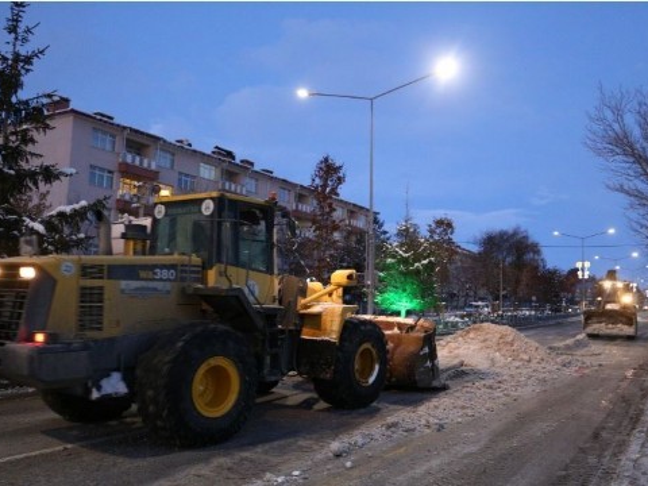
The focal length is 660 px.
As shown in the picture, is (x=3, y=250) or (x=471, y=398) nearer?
(x=471, y=398)

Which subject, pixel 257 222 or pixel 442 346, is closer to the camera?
pixel 257 222

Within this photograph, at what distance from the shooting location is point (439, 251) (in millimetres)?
39097

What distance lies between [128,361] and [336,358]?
129 inches

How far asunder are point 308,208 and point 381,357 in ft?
192

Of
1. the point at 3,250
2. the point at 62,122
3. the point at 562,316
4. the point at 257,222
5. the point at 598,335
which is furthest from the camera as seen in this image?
the point at 562,316

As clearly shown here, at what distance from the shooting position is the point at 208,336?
7.84 meters

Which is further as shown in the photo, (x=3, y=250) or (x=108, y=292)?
(x=3, y=250)

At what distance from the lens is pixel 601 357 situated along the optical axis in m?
19.8

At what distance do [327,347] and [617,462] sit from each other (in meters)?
4.47

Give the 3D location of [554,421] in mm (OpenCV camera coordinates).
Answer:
(3327, 2589, 9324)

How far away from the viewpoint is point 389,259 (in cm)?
3597

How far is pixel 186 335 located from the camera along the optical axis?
7698mm

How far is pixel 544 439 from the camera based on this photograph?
821 cm

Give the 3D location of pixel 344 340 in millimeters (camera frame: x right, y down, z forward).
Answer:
(329, 1521, 10227)

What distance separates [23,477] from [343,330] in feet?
16.3

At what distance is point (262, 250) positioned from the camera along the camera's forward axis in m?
9.55

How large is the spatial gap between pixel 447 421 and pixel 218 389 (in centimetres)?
328

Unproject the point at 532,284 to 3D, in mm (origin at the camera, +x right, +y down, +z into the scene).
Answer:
(21472, 4246, 66541)

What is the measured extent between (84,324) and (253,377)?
2087 mm

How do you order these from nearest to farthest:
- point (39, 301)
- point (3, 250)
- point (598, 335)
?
point (39, 301), point (3, 250), point (598, 335)

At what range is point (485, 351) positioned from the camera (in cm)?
1673

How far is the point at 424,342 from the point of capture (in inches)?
482
